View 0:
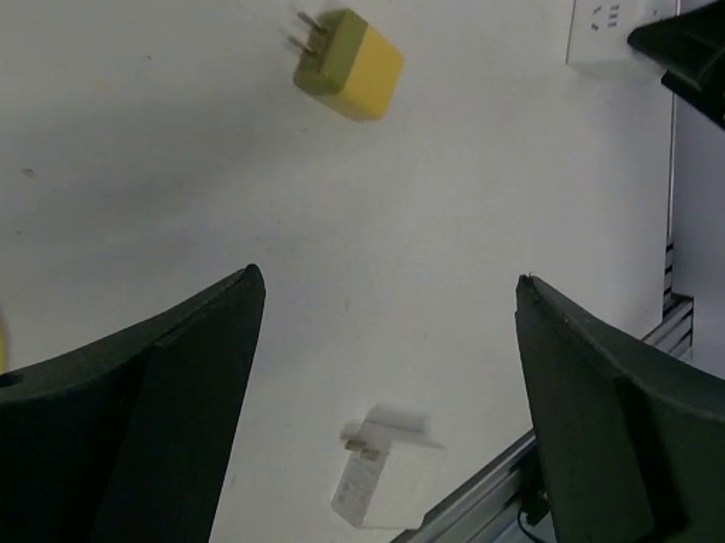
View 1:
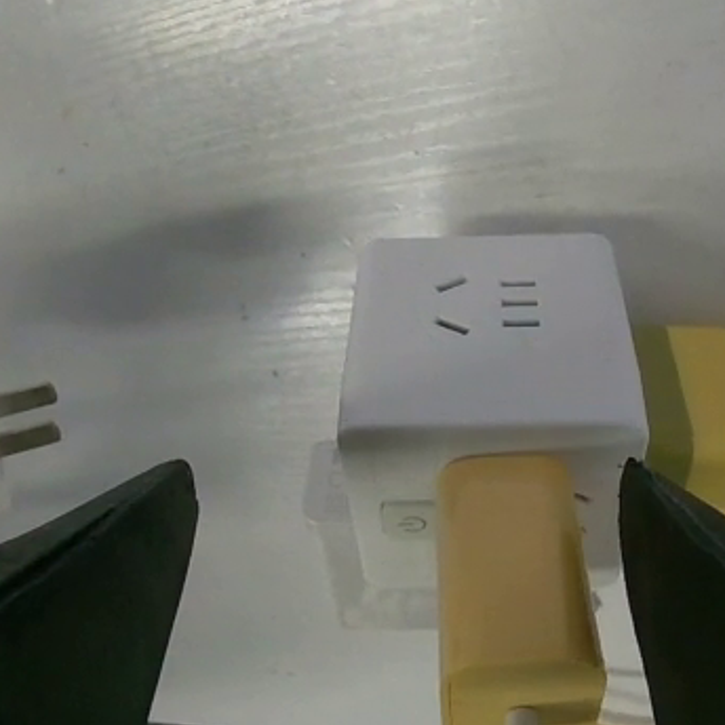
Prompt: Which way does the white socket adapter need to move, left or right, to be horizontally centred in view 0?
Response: Left

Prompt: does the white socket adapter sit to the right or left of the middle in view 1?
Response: Right

